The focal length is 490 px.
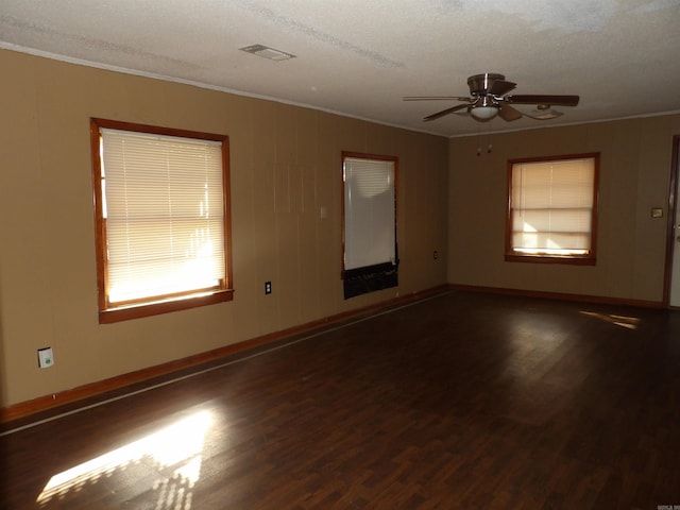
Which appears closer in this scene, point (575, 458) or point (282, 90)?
point (575, 458)

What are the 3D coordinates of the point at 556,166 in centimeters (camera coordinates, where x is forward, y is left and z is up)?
(727, -320, 131)

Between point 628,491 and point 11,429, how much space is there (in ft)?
12.0

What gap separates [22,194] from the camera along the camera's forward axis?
134 inches

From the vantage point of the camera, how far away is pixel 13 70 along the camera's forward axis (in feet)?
11.0

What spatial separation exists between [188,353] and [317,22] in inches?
119

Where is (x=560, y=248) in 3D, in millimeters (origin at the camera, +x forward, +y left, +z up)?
(7316, -3287, 103)

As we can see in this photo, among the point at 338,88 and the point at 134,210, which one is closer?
the point at 134,210

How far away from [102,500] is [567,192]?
6885 millimetres

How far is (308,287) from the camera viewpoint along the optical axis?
18.7 ft

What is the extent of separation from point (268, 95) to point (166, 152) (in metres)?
1.30

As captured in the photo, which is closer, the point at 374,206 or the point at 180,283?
the point at 180,283

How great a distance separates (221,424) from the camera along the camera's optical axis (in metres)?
3.26

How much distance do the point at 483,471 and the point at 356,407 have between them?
3.57 ft

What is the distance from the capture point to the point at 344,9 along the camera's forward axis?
9.28ft

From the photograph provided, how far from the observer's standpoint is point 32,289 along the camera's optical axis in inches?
137

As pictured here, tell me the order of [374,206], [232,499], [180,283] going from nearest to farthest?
1. [232,499]
2. [180,283]
3. [374,206]

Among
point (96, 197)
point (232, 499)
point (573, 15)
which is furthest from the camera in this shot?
point (96, 197)

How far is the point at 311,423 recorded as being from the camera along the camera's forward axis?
10.7 ft

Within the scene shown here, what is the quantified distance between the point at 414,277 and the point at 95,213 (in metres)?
4.90

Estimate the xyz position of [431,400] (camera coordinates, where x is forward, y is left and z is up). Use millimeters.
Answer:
(3629, -680, -1073)

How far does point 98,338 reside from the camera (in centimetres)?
385

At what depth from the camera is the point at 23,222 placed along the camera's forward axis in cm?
342
